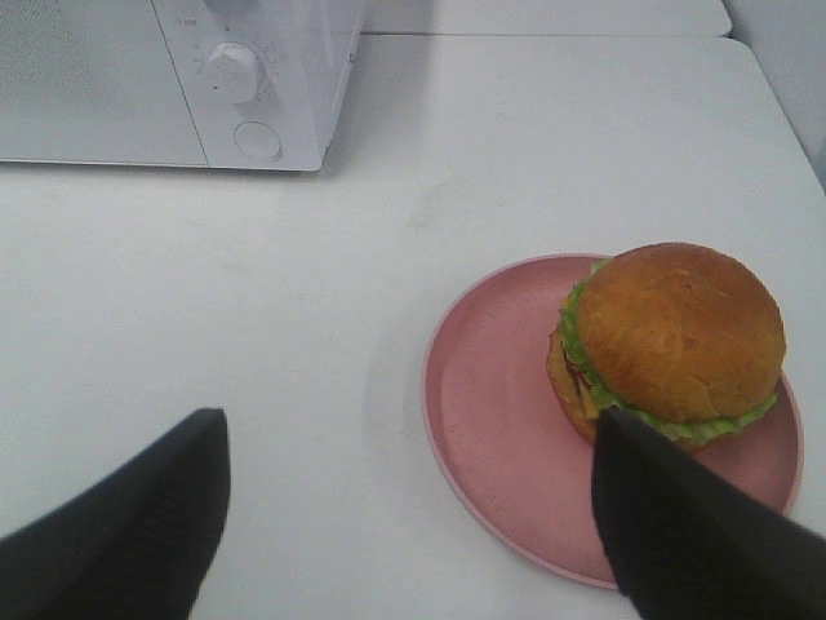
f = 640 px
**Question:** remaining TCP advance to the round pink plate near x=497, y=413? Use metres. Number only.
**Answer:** 0.23

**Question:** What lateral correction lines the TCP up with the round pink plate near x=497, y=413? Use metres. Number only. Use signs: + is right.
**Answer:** 0.06

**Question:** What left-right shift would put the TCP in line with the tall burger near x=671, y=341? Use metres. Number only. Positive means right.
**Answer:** 0.13

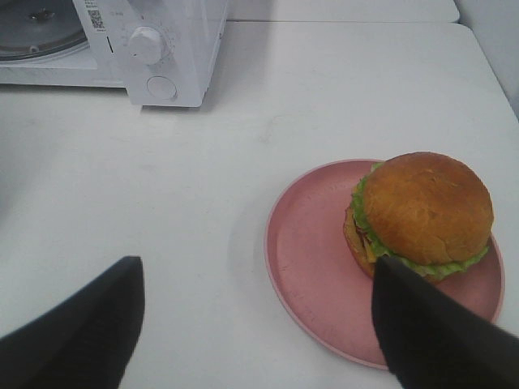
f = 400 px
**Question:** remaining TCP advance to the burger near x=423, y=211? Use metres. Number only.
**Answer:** 0.18

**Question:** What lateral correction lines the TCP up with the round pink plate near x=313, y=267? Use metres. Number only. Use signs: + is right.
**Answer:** 0.06

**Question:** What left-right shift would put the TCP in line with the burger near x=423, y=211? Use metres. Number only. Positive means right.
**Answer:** 0.13

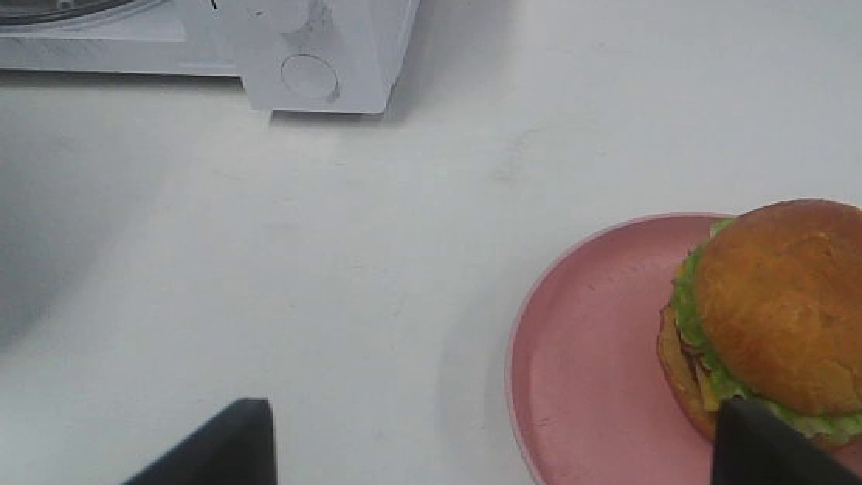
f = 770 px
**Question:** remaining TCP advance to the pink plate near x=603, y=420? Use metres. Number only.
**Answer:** 0.23

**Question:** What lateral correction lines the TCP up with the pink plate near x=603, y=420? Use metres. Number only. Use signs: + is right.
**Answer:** 0.06

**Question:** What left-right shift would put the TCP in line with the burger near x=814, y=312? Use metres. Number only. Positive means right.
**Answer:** 0.13

